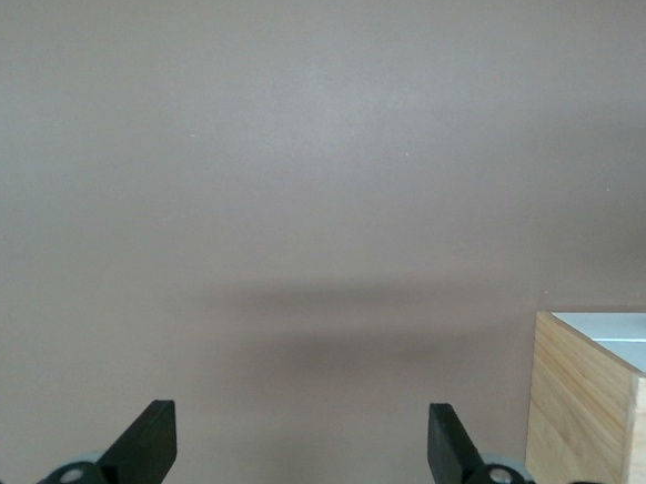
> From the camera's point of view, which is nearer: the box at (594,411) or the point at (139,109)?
The box at (594,411).
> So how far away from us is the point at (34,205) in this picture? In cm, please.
About 56.9cm.
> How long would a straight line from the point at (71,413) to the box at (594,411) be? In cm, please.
About 65.3cm.
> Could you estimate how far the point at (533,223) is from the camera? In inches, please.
About 21.4in.
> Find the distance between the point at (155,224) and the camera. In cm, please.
About 56.4cm.
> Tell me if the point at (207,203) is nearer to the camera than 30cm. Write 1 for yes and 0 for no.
0
